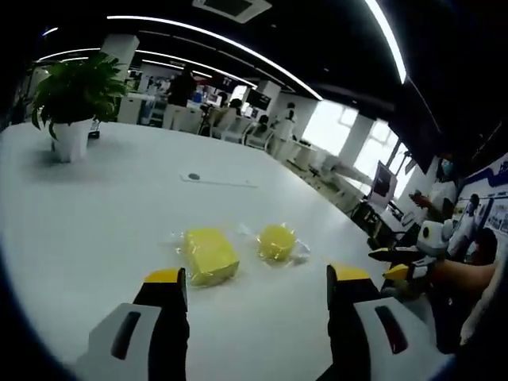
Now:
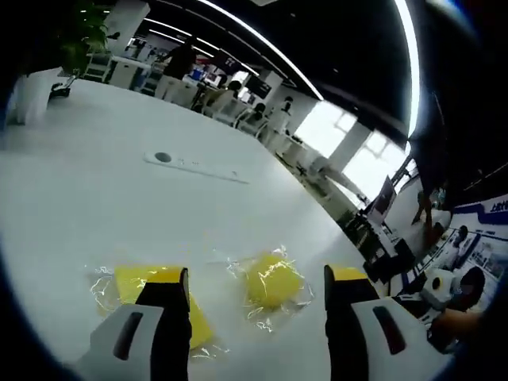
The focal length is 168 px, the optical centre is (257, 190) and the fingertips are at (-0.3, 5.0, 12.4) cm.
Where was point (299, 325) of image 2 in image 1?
[303, 272]
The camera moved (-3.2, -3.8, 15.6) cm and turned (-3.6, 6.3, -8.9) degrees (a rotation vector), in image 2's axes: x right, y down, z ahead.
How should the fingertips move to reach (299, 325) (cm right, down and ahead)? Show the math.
In image 1: (303, 272)
Lens distortion: too large to triangulate
Depth ≈ 19.4 cm
Right of the camera ≈ 6.6 cm
Down from the camera ≈ 20.9 cm
Offset = (right, down, depth) − fingertips = (6.6, 20.9, 19.4) − (-0.3, 5.0, 12.4) = (6.9, 15.9, 7.0) cm
Between the fingers? no
